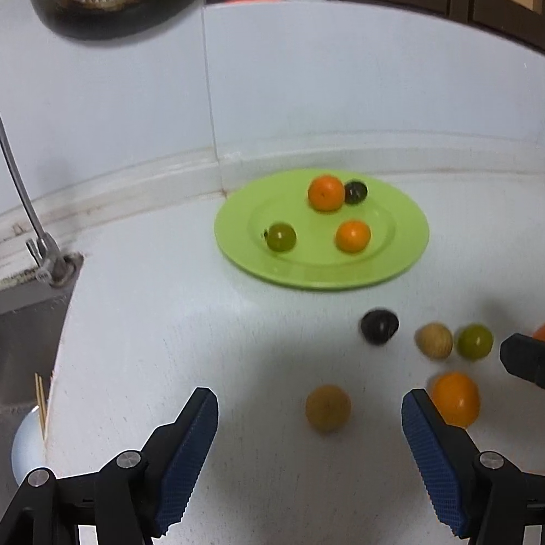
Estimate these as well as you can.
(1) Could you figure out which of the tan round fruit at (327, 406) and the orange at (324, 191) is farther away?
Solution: The orange, by depth.
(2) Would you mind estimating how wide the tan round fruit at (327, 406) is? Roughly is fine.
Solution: Around 27 millimeters across.
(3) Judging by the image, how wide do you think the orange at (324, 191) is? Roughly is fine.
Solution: Roughly 39 millimeters.
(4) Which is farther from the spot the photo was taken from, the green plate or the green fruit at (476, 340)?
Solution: The green plate is more distant.
